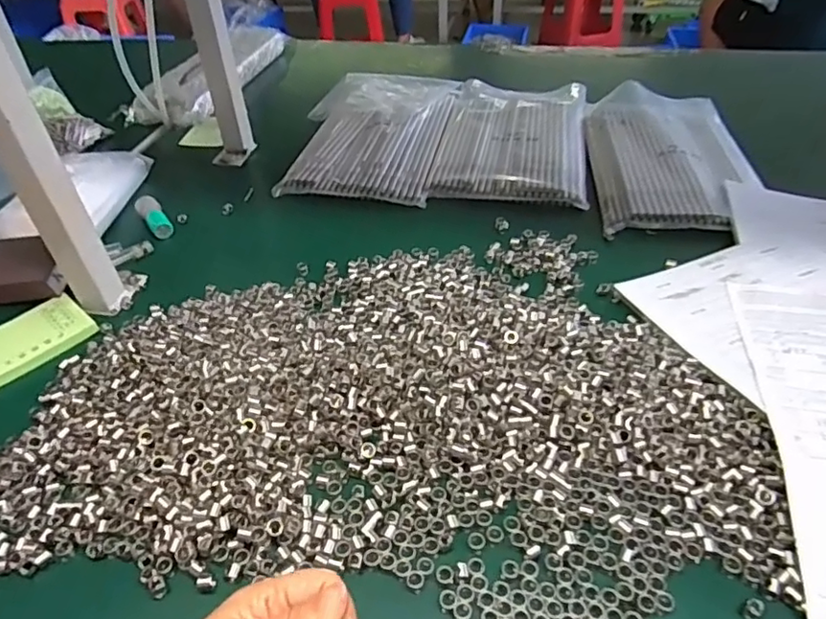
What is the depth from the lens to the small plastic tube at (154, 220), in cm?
64.8
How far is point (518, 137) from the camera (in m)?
0.759
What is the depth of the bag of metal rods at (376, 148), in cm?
79.5
